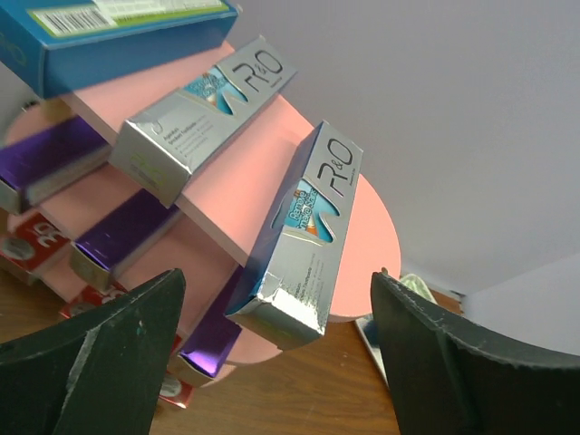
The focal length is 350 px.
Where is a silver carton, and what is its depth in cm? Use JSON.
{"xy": [166, 144], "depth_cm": 20.0}
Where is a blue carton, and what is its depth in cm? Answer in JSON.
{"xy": [63, 45], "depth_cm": 19.7}
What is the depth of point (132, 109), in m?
0.25
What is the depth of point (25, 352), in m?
0.07
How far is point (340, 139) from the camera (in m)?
0.31
